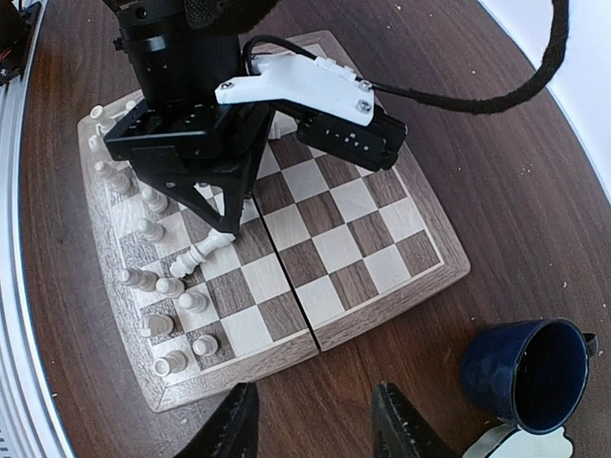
distance from camera to the surface at x=331, y=276? Approximately 24.2 centimetres
Estimate the distance between the camera and the surface at x=356, y=227. Approximately 25.3 centimetres
Kindly provide the distance between the surface at x=246, y=332 and the surface at x=511, y=214. Approximately 28.3 centimetres
how about the surface at x=246, y=332, is it farther than 10 centimetres from the camera
(yes/no) Yes
